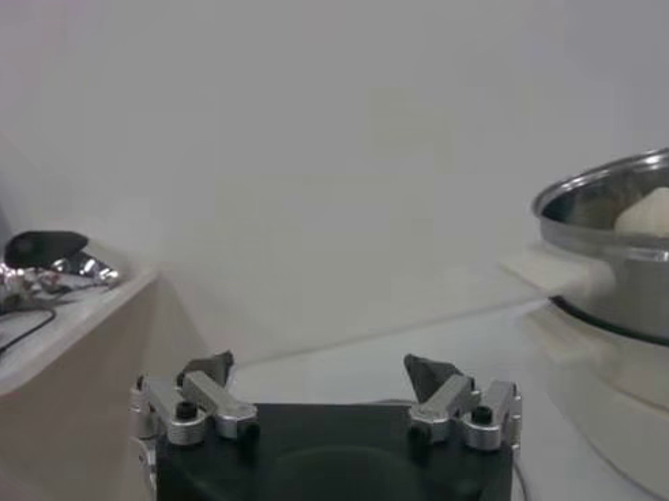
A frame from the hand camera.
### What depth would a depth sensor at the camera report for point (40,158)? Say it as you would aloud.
Sixty-eight centimetres.

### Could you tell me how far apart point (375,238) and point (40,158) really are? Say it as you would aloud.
Fifty-five centimetres.

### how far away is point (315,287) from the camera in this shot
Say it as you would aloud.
Seventy-two centimetres.

